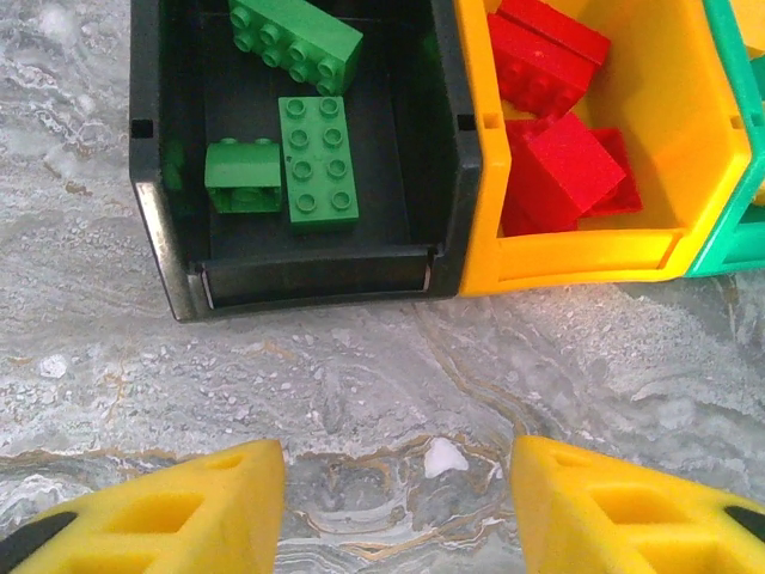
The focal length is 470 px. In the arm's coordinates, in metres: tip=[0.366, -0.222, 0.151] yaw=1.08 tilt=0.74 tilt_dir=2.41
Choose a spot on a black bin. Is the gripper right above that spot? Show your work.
Black bin: at (161, 215)
Where the gripper would land: (336, 436)
Error right in the image ≈ -0.067 m
Error up in the image ≈ 0.074 m
Image right, in the arm's axes = (cos(yaw), sin(yaw)) = (cos(1.08), sin(1.08)) = (0.471, 0.882)
Image up, in the arm's axes = (-sin(yaw), cos(yaw)) = (-0.882, 0.471)
Move = error right × image right + error up × image up = -0.067 × (0.471, 0.882) + 0.074 × (-0.882, 0.471) = (-0.097, -0.024) m
Goal = tip + move = (0.366, -0.222) + (-0.097, -0.024) = (0.269, -0.246) m
Length of the move = √((-0.097)² + (-0.024)²) = 0.100 m
Lined up (within 0.02 m)? 0.100 ≥ 0.02, so no
